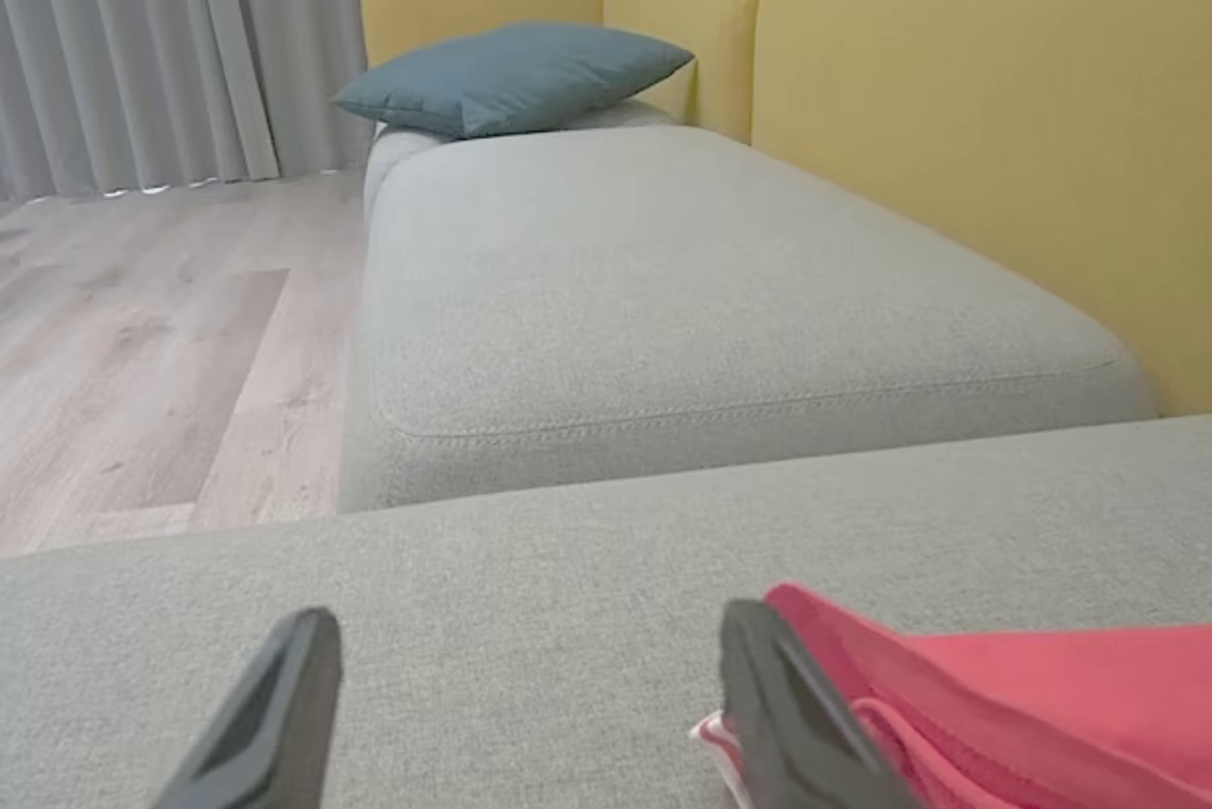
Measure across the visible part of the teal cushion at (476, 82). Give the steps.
Real span ≈ 65.6 cm
Opposite edges: (336, 96), (692, 61)
Apparent span = sqrt((692 - 336)^2 + (96 - 61)^2) = 358 px
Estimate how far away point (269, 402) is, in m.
1.596
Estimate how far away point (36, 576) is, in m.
0.437
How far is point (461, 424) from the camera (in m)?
0.625
